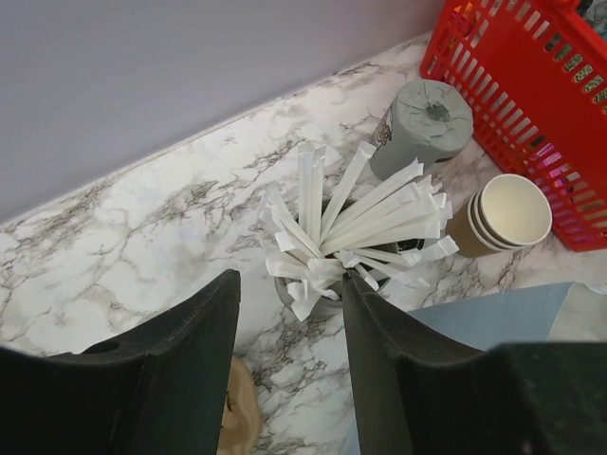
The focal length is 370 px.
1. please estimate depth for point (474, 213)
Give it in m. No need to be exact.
Approximately 0.44 metres
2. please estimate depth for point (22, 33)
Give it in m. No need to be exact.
Approximately 0.29 metres
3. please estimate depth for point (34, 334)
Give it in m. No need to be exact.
Approximately 0.42 metres
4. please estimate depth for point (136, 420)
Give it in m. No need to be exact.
Approximately 0.06 metres
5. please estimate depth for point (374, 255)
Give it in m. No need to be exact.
Approximately 0.32 metres
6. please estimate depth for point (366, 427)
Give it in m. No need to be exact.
Approximately 0.09 metres
